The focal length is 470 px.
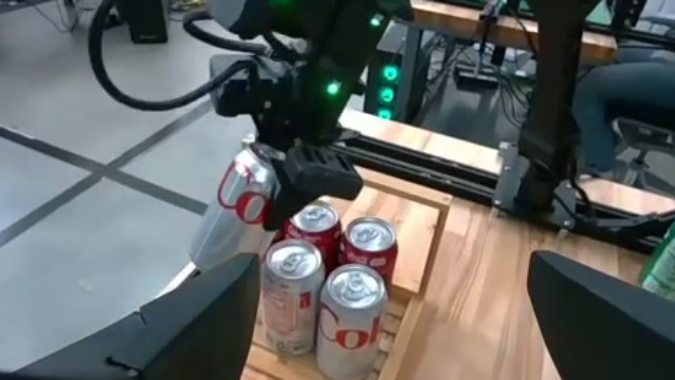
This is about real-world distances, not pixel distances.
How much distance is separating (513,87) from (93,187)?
2215 millimetres

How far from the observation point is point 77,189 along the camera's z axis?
2.050 meters

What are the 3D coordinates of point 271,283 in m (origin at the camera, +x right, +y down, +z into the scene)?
(-0.063, 0.091, 0.458)

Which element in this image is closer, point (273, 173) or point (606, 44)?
point (273, 173)

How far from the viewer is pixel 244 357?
95 mm

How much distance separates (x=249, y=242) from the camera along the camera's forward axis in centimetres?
41.9

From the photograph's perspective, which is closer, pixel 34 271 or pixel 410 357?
pixel 410 357

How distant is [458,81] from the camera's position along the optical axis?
261.4 cm

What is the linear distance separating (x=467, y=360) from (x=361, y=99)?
2357 mm

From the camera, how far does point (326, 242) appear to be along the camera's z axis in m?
0.503

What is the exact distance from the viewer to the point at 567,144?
25.88 inches

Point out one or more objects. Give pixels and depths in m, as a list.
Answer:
- tilted can (235, 203): 0.397 m

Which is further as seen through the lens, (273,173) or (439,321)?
(439,321)

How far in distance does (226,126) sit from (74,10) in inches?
77.74

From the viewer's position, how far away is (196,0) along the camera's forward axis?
13.029 ft

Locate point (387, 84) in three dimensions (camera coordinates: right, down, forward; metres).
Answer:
(0.241, -0.502, 2.240)

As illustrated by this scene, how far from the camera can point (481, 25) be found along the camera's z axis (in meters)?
1.585

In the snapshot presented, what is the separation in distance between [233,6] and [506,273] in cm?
50.4
